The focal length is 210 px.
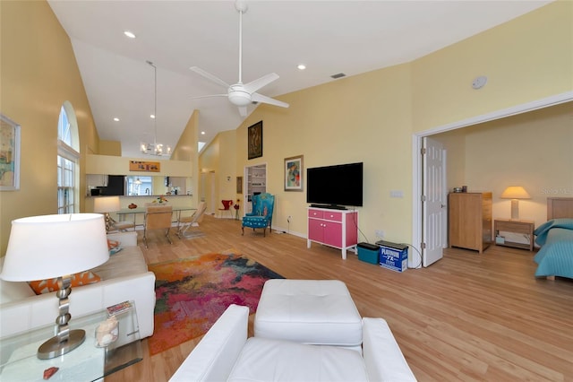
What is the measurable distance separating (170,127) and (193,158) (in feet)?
6.72

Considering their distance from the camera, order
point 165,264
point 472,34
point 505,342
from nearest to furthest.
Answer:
point 505,342
point 472,34
point 165,264

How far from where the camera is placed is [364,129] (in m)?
3.87

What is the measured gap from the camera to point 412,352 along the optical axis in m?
1.63

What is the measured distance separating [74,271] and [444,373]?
2.33 metres

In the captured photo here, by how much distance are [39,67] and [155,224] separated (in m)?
2.96

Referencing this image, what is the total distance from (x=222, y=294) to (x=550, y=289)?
12.9 feet

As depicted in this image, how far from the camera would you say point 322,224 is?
13.3ft

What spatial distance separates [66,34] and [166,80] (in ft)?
5.62

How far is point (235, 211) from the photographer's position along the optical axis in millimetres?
8219

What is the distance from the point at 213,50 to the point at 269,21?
3.79ft

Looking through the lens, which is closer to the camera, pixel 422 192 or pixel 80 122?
pixel 422 192

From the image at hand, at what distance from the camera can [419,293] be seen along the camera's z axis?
2514 mm

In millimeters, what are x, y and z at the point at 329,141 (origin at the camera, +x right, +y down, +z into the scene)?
(908, -1039, 4477)

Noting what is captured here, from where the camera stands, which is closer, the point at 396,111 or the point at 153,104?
the point at 396,111

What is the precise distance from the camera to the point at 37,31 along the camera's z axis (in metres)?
2.36

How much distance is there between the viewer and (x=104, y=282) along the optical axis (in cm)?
156

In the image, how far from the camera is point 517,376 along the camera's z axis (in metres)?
1.43

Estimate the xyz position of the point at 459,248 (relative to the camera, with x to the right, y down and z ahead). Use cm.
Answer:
(347, 116, 429)

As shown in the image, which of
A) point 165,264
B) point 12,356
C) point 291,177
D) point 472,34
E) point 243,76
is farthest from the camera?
point 291,177

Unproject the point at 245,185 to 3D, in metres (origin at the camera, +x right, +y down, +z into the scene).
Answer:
(-1.44, -0.21, 7.58)

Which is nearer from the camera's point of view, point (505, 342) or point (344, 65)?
point (505, 342)

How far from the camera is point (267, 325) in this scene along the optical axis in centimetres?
141
